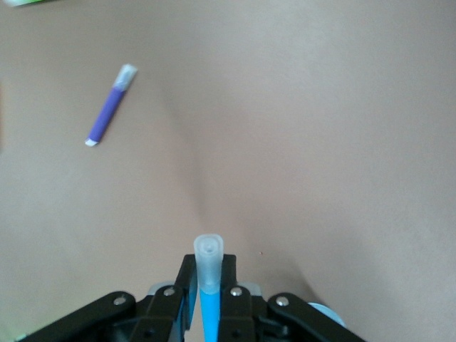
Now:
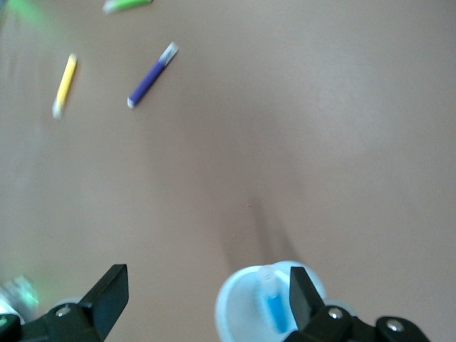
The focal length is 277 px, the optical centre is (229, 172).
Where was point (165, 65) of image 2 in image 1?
[124, 89]
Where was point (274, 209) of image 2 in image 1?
[287, 258]
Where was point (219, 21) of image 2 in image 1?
[185, 31]
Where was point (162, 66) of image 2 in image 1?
[120, 92]
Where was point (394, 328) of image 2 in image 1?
on the gripper
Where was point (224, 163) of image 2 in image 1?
[225, 211]
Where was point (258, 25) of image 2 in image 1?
[238, 41]
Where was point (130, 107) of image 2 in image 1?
[91, 143]
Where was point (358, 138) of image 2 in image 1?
[369, 184]
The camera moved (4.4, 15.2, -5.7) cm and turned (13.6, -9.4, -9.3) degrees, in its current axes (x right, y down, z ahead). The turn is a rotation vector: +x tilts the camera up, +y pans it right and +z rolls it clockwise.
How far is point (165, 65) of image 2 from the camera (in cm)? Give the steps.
Same point in image 1: (124, 89)
Lens distortion: small
Corrected for the turn = (124, 89) rotated by (-13.6, 9.4, 9.3) degrees = (185, 148)
Parallax in y = 148 − 65 = 83 px
Pixels from centre = 148 − 172 = -24 px
Depth = (focal length × move down − pixels from centre × move ahead) ÷ parallax = (277 × 15.2 − (-24) × (-5.7)) ÷ 83 = (4210.4 − 136.8) ÷ 83 = 4073.6 ÷ 83 = 49.1 cm
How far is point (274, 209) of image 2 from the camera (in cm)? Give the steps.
Same point in image 1: (287, 258)
Lens distortion: small
Corrected for the turn = (287, 258) rotated by (-13.6, 9.4, 9.3) degrees = (323, 358)
Parallax in y = 358 − 209 = 149 px
Pixels from centre = 358 − 172 = 186 px
Depth = (focal length × move down − pixels from centre × move ahead) ÷ parallax = (277 × 15.2 − 186 × (-5.7)) ÷ 149 = (4210.4 − (-1060.2)) ÷ 149 = 5270.6 ÷ 149 = 35.4 cm
